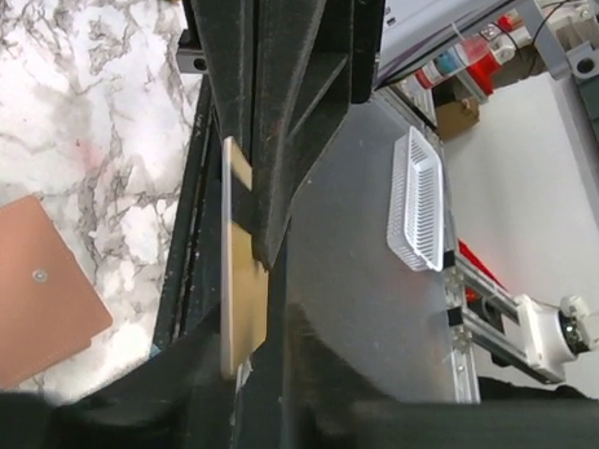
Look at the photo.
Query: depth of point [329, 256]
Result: 0.652m
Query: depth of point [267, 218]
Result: 0.147m
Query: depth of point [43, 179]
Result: 0.393m
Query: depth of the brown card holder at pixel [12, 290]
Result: 0.313m
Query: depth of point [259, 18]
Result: 0.142m
